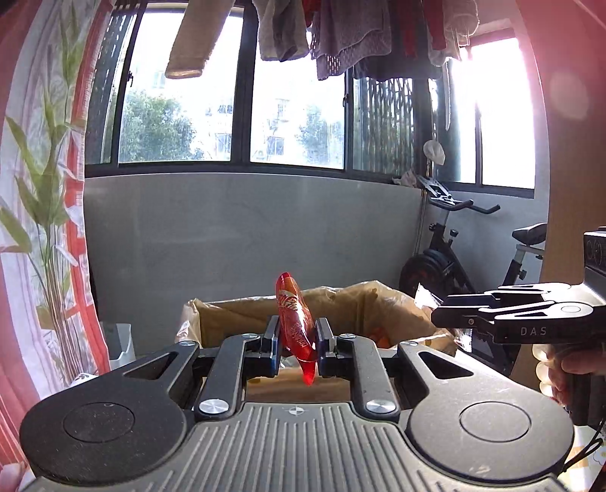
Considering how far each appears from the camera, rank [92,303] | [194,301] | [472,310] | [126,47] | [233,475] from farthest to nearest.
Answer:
[126,47]
[92,303]
[194,301]
[472,310]
[233,475]

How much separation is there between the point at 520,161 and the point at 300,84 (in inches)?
60.56

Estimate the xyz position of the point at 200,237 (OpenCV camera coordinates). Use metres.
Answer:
(-0.499, -0.100, 1.415)

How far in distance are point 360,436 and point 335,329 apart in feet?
1.323

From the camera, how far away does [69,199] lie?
525 mm

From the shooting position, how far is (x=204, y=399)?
2.46 inches

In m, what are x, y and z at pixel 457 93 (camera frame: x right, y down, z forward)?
(1.248, -1.273, 1.673)

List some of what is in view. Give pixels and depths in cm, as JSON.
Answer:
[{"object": "lined cardboard box", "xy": [341, 303], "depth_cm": 44.2}]

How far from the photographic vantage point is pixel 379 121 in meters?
1.955

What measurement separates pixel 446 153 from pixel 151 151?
6.817ft

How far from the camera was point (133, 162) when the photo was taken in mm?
1296

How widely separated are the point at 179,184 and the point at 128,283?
22.67 inches

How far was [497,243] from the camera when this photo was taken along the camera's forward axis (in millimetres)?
1457

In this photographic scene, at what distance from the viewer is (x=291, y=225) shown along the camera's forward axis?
1611mm

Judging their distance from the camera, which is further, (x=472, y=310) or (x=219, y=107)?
(x=219, y=107)

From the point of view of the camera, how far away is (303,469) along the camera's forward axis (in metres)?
0.042

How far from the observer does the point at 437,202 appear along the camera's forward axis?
1437 mm

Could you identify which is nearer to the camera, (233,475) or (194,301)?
(233,475)
